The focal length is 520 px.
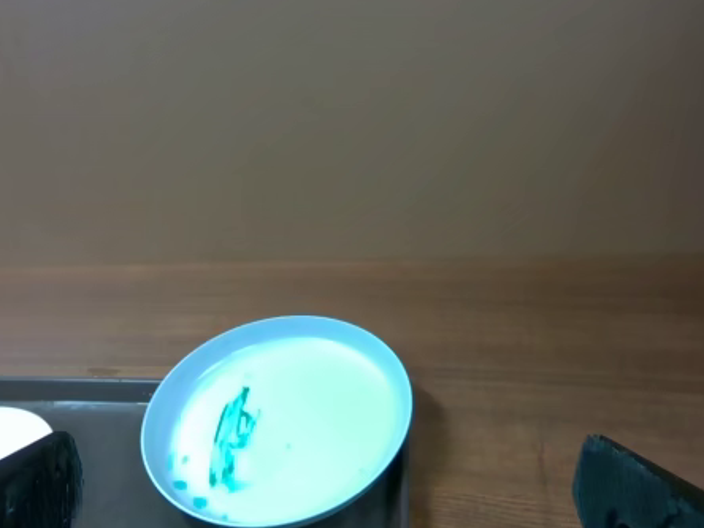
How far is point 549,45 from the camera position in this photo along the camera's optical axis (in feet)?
1.617

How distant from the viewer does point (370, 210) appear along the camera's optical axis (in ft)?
1.952

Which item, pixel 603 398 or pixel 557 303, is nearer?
pixel 603 398

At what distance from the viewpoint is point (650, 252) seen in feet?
1.871

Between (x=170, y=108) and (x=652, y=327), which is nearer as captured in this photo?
(x=652, y=327)

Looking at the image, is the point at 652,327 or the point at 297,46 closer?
the point at 652,327

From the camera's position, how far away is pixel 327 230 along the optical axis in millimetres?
614

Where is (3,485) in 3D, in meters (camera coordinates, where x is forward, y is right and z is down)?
(0.070, -0.050, 0.032)

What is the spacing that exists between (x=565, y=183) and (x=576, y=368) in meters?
0.226

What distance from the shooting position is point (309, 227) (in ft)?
2.018

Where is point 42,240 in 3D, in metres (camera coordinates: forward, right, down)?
(0.682, -0.424, -0.033)

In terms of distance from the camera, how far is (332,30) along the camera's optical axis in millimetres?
513

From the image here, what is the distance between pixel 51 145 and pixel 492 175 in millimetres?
525

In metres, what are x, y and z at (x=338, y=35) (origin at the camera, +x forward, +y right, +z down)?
(0.514, -0.014, -0.228)

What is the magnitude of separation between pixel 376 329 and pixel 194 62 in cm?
34.4

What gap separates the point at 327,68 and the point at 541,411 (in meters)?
0.381

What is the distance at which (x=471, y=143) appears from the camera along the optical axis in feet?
1.787

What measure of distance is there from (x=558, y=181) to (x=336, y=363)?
0.321 m

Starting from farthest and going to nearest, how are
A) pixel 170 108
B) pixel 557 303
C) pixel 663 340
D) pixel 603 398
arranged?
pixel 170 108 > pixel 557 303 > pixel 663 340 > pixel 603 398

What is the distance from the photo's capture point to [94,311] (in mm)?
560

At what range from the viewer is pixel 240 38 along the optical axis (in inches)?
20.82

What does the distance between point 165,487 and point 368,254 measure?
375 mm

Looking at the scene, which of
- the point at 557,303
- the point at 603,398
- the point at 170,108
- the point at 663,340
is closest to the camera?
the point at 603,398
